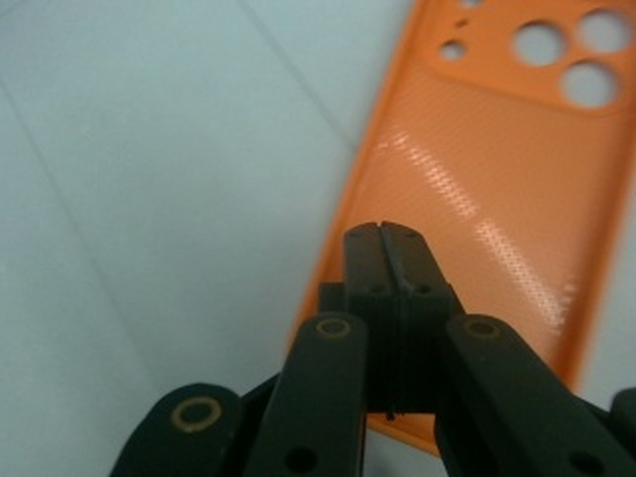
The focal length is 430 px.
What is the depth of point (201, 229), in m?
0.14
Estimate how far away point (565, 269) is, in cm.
12.5
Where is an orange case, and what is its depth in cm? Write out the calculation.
Position in the image: (495, 165)
Edge pixels: (368, 127), (625, 198)
Apparent size = sqrt((625 - 368)^2 + (198 - 127)^2) = 267 px
Physical size: about 8.0 cm
Depth = focal length * physical size / apparent size = 430 * 8.0 / 267 = 12.9 cm
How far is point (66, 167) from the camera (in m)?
0.15
